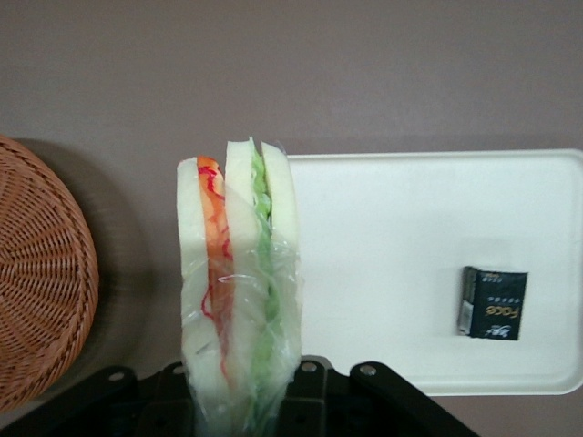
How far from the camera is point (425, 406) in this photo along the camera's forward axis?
0.09 meters

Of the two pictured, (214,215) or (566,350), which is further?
(566,350)

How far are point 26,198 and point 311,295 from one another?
0.32m

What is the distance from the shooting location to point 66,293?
377 mm

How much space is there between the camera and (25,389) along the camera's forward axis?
353mm

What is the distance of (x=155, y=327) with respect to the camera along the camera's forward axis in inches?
15.59

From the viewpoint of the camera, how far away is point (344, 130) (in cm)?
37.6

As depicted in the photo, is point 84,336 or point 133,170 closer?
point 84,336

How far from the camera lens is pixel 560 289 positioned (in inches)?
15.08

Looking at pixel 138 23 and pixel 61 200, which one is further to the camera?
pixel 138 23

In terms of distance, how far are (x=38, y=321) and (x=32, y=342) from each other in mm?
24

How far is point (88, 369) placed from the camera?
15.78 inches

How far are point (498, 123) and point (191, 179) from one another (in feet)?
1.15

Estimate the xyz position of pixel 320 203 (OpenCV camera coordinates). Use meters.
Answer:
(0.028, -0.021, 0.381)

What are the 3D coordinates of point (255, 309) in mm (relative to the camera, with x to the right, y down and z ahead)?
(-14, 31, 127)

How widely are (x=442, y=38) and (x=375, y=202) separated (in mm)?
184

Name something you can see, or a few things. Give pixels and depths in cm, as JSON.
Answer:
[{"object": "basket", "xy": [42, 274], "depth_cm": 38.1}, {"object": "tray", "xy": [400, 237], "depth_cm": 38.2}]

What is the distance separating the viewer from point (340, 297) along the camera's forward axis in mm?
389
